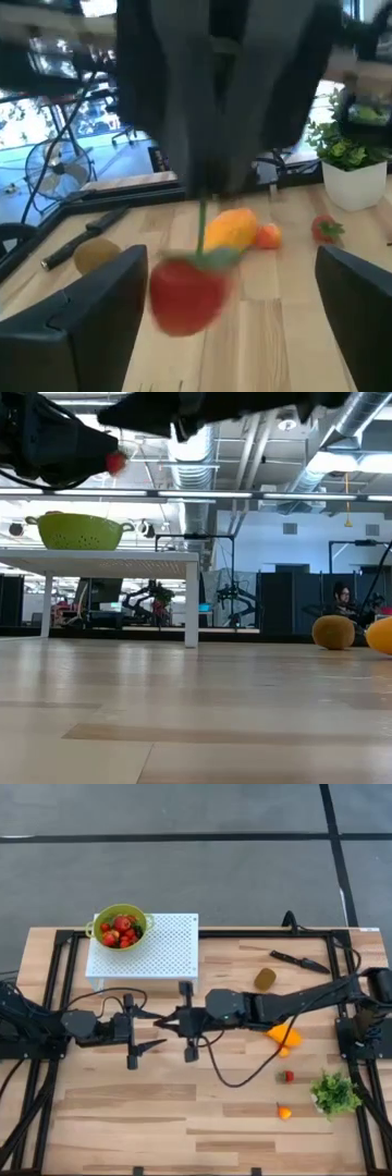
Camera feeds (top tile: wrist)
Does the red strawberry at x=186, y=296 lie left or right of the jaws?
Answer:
My answer: left.
